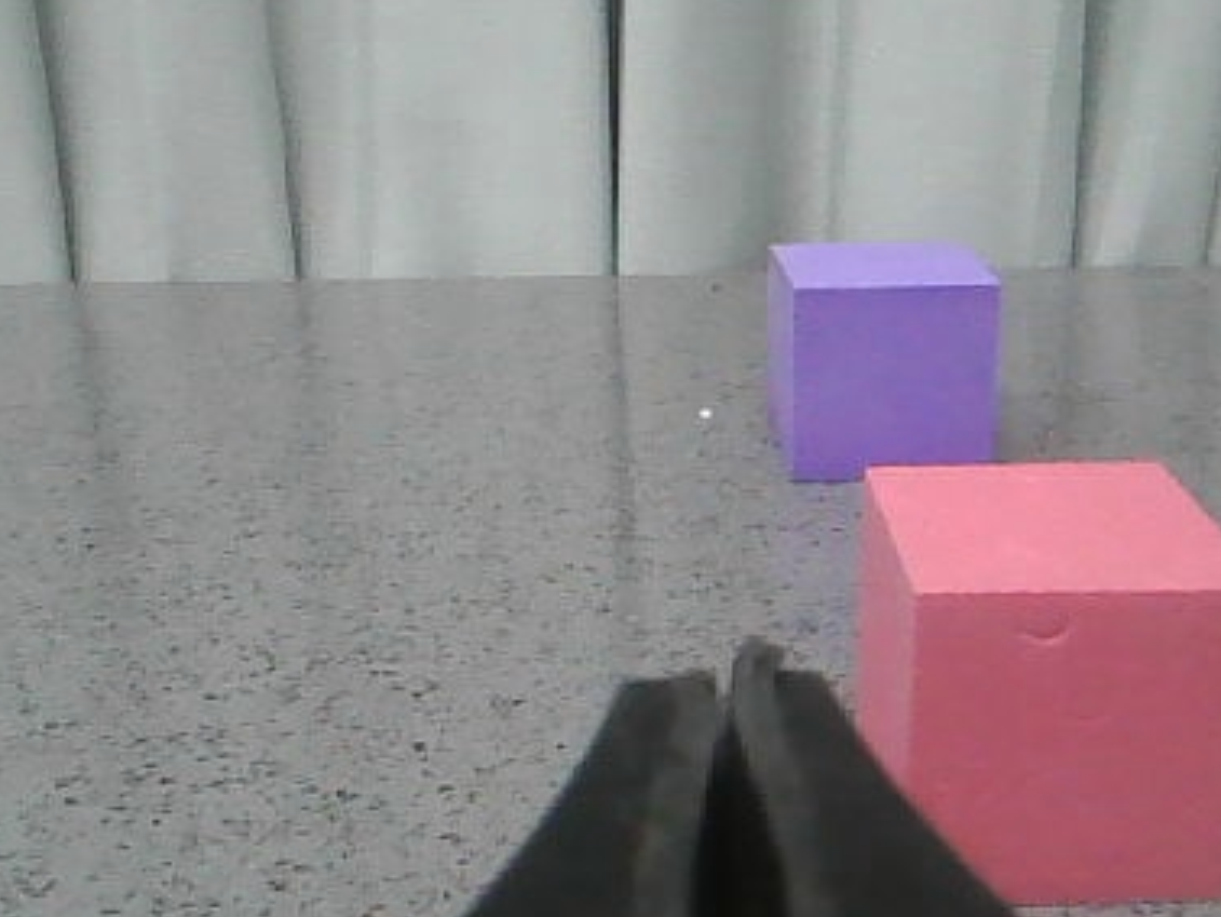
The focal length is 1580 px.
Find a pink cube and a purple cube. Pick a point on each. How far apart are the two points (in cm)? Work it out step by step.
Pink cube: at (1063, 678), depth ~ 26.3 cm
Purple cube: at (885, 361), depth ~ 46.5 cm
Difference in the image plane ~ 5.9 cm
Depth difference = 46.5 - 26.3 = 20.2 cm
Total distance = sqrt(difference in the image plane**2 + depth difference**2) = sqrt(5.9**2 + 20.2**2) = 21.0 cm
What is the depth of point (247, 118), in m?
0.695
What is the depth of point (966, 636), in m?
0.261
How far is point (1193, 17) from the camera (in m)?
0.694
